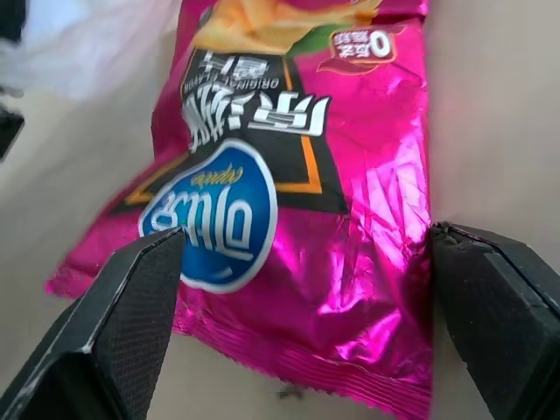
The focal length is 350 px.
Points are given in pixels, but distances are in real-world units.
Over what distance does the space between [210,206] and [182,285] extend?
0.026 meters

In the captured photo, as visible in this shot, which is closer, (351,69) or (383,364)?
(383,364)

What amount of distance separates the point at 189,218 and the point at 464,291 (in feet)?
0.253

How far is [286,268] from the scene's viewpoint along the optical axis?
0.091 m

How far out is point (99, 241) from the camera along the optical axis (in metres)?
0.120

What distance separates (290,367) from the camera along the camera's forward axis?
0.089 metres

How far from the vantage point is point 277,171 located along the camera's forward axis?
0.103m

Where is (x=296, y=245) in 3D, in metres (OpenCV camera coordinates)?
(0.006, 0.010, 0.093)

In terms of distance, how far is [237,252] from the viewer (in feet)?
0.335

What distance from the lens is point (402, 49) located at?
11.2 centimetres

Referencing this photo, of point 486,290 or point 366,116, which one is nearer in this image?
point 486,290

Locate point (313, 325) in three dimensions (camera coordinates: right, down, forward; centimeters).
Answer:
(1.0, 2.8, 8.5)

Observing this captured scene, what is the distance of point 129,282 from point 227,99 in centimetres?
7.6

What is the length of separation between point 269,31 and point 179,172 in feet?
0.217

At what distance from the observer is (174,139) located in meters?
0.137

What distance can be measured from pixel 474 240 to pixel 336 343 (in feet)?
0.134

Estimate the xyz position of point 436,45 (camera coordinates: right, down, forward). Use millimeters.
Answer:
(60, -62, 128)

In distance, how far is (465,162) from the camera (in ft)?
0.347

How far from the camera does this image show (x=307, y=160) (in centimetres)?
10.2

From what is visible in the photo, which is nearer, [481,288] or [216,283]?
[481,288]

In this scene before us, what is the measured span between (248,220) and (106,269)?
0.042m
